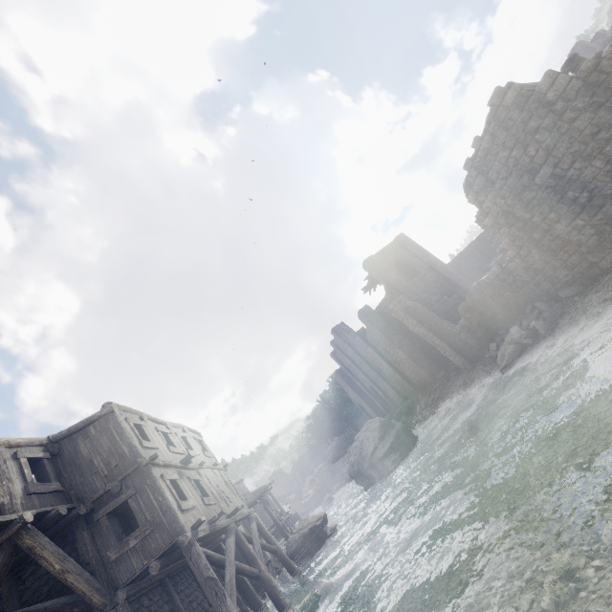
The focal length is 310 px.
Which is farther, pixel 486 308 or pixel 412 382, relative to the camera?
pixel 412 382

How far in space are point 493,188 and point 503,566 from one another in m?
13.6

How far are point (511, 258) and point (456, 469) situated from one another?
995 centimetres

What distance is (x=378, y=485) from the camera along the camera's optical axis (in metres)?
21.5

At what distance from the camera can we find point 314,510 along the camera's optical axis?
136 ft

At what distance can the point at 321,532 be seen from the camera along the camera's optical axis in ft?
68.8

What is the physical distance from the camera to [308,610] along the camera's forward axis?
12.3 metres

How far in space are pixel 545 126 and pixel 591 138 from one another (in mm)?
1452

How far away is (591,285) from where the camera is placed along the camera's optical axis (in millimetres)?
12461

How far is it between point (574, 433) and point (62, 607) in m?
13.9

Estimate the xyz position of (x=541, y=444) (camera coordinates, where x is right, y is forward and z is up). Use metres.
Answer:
(6.29, 8.16, -3.69)

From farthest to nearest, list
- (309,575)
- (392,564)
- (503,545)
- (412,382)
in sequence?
(412,382)
(309,575)
(392,564)
(503,545)

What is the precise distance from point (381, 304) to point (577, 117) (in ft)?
69.1

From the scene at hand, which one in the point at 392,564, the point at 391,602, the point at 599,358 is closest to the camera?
the point at 391,602

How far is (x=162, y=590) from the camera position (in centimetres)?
1047

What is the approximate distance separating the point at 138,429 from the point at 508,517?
12.9 metres

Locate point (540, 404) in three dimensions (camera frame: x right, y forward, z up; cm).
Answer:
(771, 1005, -322)

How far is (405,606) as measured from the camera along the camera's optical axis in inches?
279

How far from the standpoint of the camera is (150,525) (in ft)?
31.4

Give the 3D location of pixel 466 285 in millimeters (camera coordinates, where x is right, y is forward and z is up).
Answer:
(15891, 30359, 2040)

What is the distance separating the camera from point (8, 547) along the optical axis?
25.6 ft

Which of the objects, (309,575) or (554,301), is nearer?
(554,301)

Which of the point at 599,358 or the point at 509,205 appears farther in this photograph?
the point at 509,205
